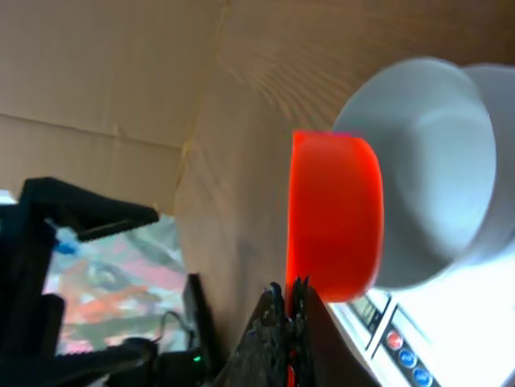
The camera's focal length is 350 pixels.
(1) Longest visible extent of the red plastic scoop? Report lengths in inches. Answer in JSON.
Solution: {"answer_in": 2.2}
